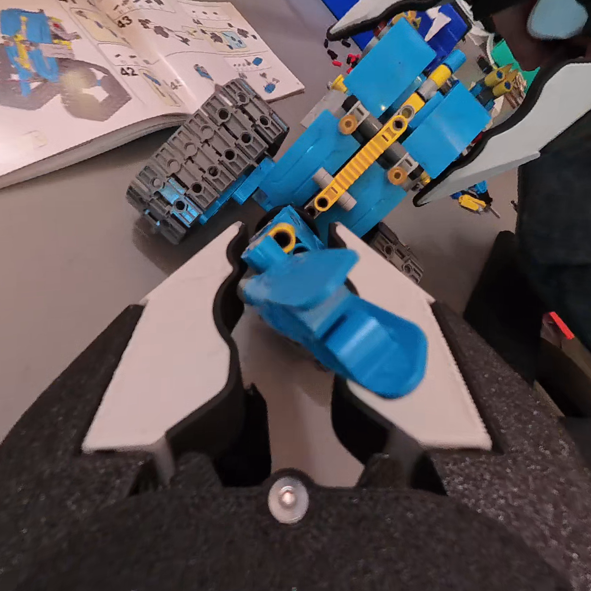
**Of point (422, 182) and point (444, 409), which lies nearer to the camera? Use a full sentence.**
In this photo, of point (422, 182) and point (444, 409), the one closer to the camera is point (444, 409).

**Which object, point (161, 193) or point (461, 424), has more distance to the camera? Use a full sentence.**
Of point (161, 193) and point (461, 424), the more distant from the viewpoint is point (161, 193).

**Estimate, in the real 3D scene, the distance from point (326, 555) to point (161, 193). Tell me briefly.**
The Euclidean distance from point (326, 555) to point (161, 193) measures 18 cm.

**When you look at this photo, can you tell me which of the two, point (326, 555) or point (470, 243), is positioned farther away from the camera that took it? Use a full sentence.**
Comparing point (326, 555) with point (470, 243), the object at greater depth is point (470, 243).

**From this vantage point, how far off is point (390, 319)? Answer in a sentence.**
The distance between the camera and point (390, 319) comes out to 8 cm.

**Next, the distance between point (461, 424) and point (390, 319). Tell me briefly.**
The distance from point (461, 424) to point (390, 319) is 2 cm.

